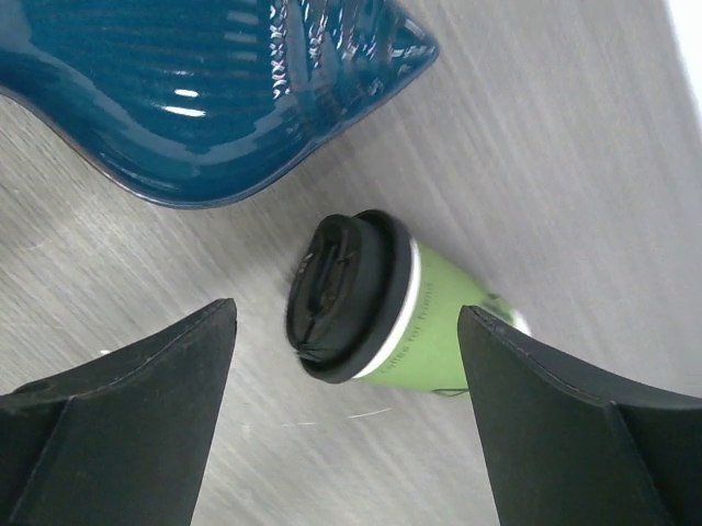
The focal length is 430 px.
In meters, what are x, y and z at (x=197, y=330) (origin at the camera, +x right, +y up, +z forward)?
(-0.041, -0.018, 0.114)

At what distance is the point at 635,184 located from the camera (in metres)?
0.304

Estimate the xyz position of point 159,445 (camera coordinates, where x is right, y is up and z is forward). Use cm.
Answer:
(-4.2, -4.0, 9.2)

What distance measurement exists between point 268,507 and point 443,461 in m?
0.128

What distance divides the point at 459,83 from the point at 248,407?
0.770 ft

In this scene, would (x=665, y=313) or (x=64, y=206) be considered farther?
(x=665, y=313)

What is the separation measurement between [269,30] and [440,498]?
0.331 metres

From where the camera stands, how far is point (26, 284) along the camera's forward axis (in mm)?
218

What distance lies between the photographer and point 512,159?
27.5cm

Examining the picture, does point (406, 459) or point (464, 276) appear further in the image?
point (406, 459)

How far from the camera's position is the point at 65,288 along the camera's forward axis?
0.224 meters

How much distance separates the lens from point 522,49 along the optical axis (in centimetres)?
26.0

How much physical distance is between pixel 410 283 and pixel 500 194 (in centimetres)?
11.4

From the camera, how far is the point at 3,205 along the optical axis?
0.684 feet

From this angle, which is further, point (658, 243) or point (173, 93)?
point (658, 243)

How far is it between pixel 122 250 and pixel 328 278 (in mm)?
112

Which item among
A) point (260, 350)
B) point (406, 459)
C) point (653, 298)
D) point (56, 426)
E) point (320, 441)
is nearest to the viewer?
point (56, 426)

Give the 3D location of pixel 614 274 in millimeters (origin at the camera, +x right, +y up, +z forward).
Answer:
(195, -9, 317)

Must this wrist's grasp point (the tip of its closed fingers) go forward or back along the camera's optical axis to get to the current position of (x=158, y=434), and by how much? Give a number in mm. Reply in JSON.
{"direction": "back", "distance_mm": 58}

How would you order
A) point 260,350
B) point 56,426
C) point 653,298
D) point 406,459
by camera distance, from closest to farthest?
point 56,426 < point 260,350 < point 406,459 < point 653,298

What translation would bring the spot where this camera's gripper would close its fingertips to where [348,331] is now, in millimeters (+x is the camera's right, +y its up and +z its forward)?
(1, -15, 55)

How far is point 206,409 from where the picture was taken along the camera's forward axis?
0.122 metres

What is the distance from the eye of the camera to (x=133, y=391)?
8.1cm

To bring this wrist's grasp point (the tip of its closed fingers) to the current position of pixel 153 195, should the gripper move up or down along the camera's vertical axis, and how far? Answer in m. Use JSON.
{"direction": "up", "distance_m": 0.049}

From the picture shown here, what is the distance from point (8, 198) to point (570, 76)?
0.328 meters

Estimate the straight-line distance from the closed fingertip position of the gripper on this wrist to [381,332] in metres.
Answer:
0.057

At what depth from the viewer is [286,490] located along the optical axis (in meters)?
0.285
